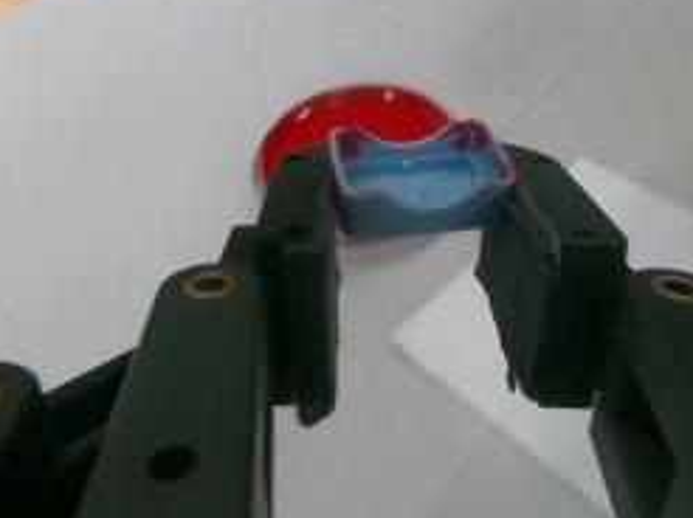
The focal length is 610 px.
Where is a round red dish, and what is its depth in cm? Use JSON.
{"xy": [387, 108], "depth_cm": 24.4}
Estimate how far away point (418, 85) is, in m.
0.27
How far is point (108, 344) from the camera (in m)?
0.20
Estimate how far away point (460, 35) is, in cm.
29.3
